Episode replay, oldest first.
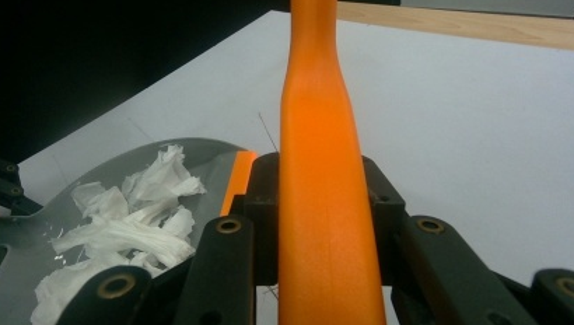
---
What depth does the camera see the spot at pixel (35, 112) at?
Around 39.0 cm
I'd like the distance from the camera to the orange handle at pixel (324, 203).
Around 7.5 cm
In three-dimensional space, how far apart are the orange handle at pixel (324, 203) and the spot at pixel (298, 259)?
Around 1.5 cm
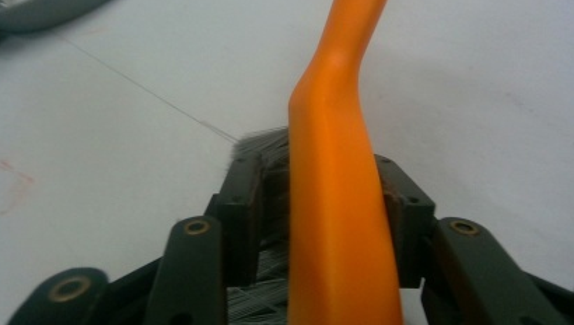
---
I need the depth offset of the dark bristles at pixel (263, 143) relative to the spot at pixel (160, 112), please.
Around -3.0 cm
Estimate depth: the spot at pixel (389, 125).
Around 14.9 cm
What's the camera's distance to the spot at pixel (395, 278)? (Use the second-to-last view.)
Around 7.6 cm
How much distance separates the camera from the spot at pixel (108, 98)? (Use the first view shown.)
Around 43.4 cm
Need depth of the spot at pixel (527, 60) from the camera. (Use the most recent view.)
Around 15.1 cm
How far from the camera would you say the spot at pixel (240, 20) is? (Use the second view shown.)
Around 21.4 cm
